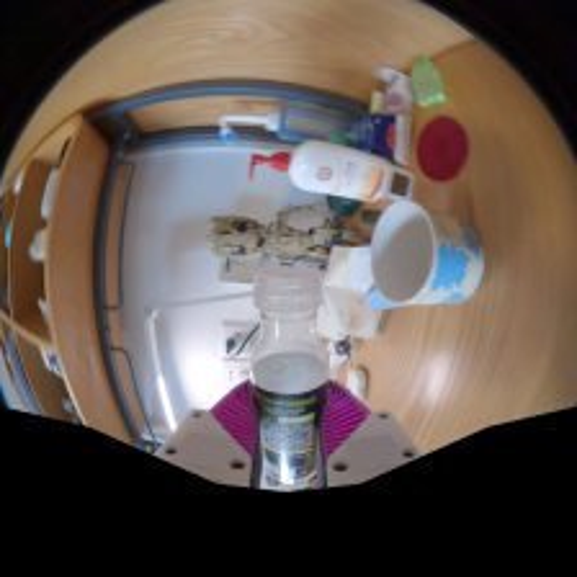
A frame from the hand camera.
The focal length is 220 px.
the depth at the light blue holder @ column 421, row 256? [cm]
19.1 centimetres, roughly.

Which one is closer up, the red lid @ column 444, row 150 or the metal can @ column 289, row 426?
That would be the metal can.

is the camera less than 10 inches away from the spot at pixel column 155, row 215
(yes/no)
no

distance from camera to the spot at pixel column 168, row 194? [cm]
The depth is 43.8 centimetres.

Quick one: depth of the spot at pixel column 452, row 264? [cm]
It's 12.3 centimetres away.

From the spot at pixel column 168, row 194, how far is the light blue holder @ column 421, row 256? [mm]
My estimate is 515 millimetres.

